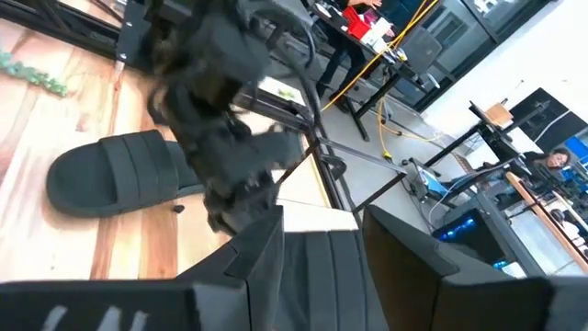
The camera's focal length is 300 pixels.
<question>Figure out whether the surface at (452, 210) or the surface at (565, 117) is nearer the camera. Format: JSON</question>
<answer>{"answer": "surface at (565, 117)"}</answer>
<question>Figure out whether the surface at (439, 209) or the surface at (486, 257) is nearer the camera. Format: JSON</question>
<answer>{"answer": "surface at (486, 257)"}</answer>
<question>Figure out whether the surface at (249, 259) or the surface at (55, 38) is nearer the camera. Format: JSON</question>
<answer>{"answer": "surface at (249, 259)"}</answer>
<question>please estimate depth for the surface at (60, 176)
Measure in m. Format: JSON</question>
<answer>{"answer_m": 0.31}</answer>
